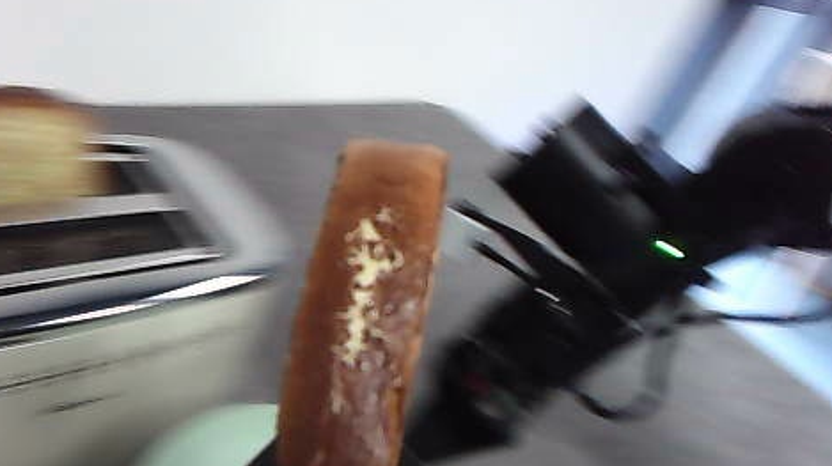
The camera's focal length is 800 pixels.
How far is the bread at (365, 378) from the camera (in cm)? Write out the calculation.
Actual size ≈ 1.5 cm
Edge pixels: (287, 364), (408, 386)
Size in pixels = √((408 − 287)² + (386 − 364)²) = 123 px
Depth = focal length × actual size ÷ size in pixels = 800 × 1.5 ÷ 123 = 9.8 cm
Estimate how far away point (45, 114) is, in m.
0.410
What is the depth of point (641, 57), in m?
1.452
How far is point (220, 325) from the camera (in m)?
0.430
